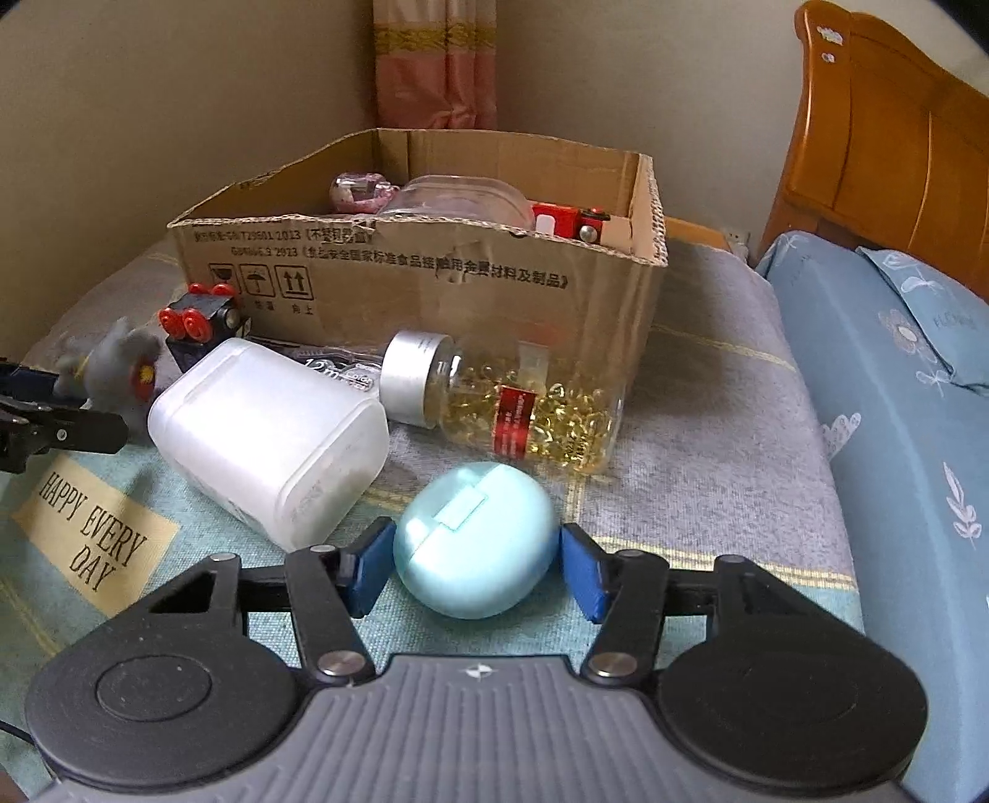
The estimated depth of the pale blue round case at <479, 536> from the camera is 0.143 metres.
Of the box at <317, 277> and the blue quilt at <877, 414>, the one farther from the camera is the blue quilt.
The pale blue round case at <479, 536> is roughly 0.050 metres across.
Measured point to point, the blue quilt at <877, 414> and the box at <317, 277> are 0.628 metres apart.
